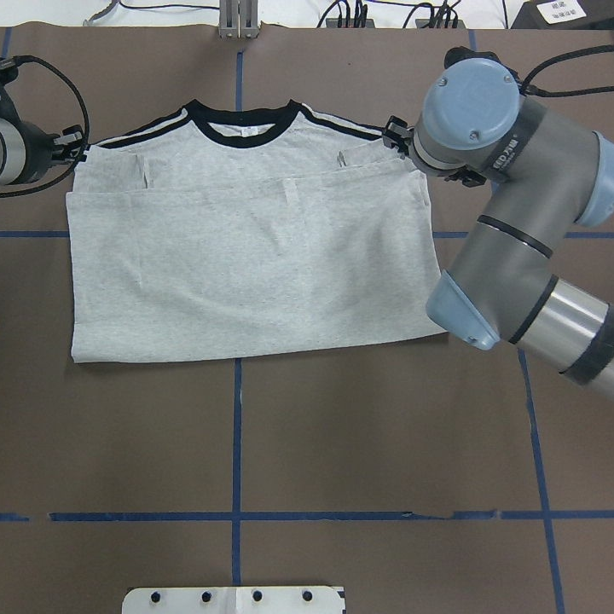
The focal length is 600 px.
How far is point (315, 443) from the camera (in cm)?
79.2
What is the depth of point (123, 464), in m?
0.780
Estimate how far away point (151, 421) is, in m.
0.797
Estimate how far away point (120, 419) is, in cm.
79.7
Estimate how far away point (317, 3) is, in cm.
119.7
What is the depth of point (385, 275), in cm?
85.7
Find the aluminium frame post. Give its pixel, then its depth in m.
(237, 19), 0.992 m
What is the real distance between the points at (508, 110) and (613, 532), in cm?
57.2
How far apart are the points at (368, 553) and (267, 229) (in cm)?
46.3
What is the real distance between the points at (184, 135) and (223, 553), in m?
0.624
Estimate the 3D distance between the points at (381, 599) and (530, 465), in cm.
26.3
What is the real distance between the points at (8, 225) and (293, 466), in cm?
54.9
